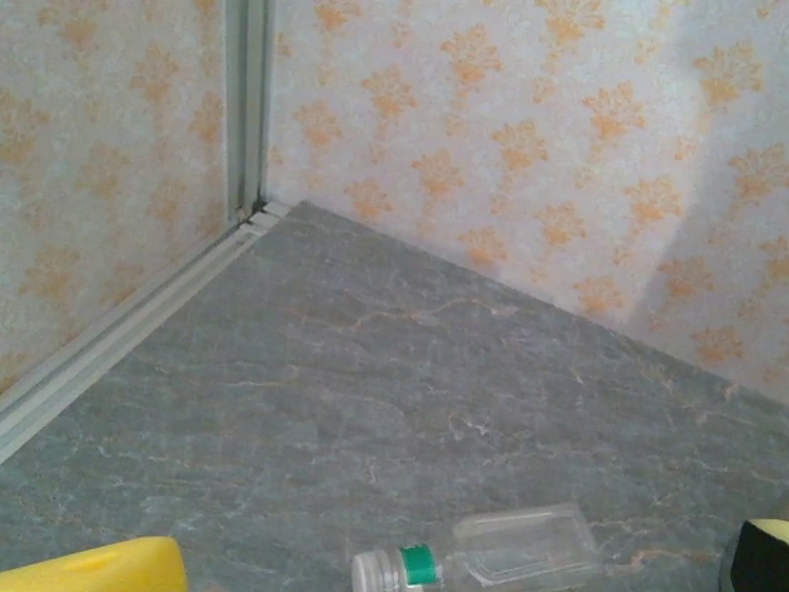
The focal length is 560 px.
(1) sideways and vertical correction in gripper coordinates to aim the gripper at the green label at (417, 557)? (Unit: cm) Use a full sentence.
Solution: To line the gripper up with the green label at (417, 557) in its own frame, it should move 2.5 centimetres to the left and 20.4 centimetres down.
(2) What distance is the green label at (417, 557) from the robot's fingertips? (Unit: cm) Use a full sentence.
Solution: The straight-line distance between the gripper tips and the green label at (417, 557) is 28.0 centimetres.
